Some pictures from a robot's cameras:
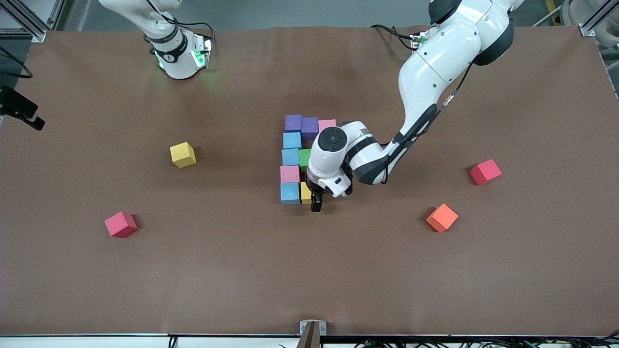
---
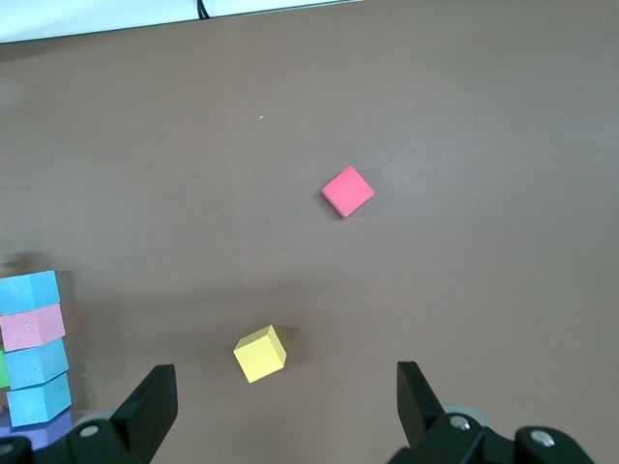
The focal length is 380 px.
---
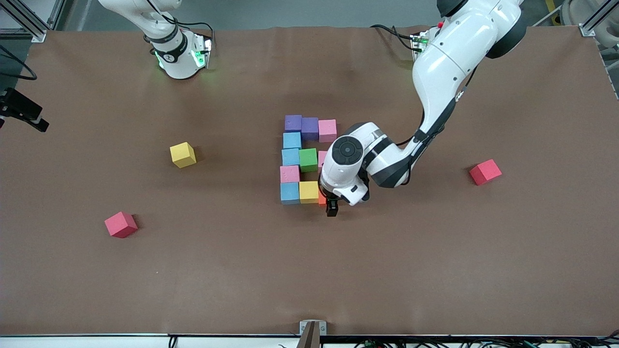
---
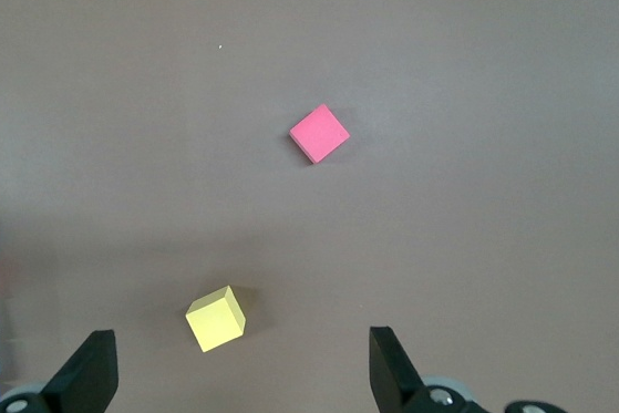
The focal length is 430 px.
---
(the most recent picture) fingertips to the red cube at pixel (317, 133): 447 mm
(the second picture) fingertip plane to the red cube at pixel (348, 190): 437 mm
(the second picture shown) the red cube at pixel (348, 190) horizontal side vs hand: right
